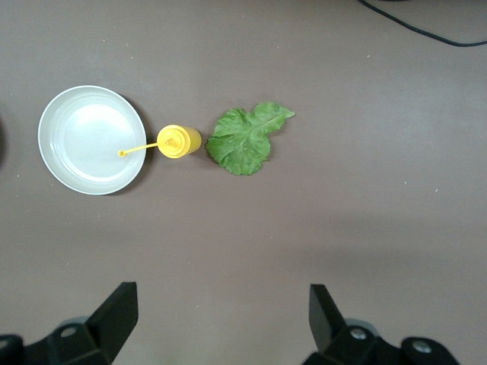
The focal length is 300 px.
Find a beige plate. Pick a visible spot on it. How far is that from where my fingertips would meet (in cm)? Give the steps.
Where the fingertips would meet: pixel (226, 291), depth ≈ 16.4 cm
Beige plate: pixel (93, 139), depth ≈ 55.3 cm
Forward = object depth - fingertip depth = 55.3 - 16.4 = 38.9 cm
Right of the fingertips ≈ -27.7 cm
Down from the fingertips ≈ -14.4 cm
Total distance = sqrt(forward^2 + right^2 + down^2) = sqrt(38.9^2 + (-27.7)^2 + (-14.4)^2) = 49.9 cm
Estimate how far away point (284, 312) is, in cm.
61.6
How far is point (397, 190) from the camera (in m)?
0.57
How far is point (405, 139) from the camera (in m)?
0.56
